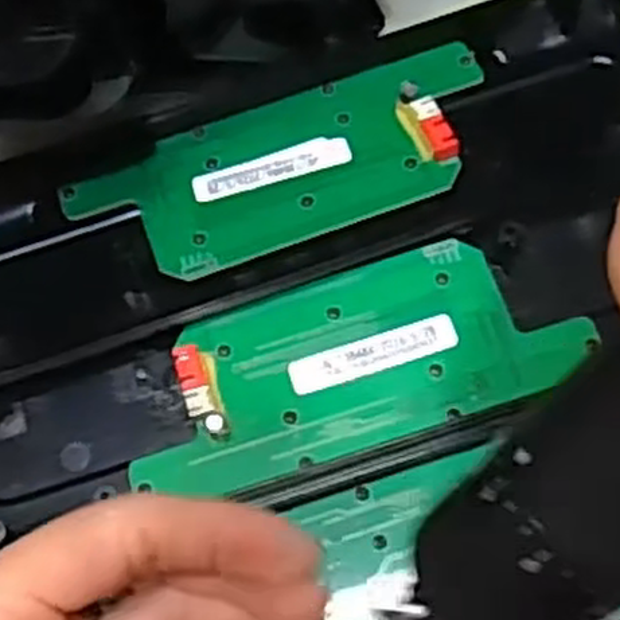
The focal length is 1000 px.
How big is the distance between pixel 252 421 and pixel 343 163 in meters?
0.085

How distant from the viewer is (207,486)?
0.276 meters

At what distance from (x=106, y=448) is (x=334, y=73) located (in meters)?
0.139

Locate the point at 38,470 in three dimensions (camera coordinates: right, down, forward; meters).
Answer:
(-0.079, 0.046, 0.287)

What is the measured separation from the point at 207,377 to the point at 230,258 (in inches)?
1.41

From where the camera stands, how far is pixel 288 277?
0.297 meters

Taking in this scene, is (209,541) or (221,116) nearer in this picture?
(209,541)

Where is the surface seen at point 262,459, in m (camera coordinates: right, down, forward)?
(-0.013, 0.042, 0.277)

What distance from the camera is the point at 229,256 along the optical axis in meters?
0.293

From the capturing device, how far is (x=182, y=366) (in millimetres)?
281

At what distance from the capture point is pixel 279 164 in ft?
1.007

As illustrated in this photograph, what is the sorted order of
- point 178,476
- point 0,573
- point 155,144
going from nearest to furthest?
1. point 0,573
2. point 178,476
3. point 155,144

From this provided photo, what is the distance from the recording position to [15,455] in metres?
0.287

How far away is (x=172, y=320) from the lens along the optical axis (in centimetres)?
29.6

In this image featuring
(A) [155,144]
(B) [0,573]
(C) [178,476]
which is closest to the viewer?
(B) [0,573]

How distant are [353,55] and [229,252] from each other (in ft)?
0.264

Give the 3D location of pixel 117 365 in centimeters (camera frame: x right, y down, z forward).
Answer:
(-5.7, 1.6, 29.5)

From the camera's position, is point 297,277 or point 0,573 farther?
point 297,277

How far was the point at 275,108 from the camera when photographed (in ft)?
1.051

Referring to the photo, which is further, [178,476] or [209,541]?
[178,476]

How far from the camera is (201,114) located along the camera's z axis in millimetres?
321

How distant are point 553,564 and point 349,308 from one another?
0.480ft

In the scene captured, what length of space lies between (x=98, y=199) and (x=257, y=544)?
136mm
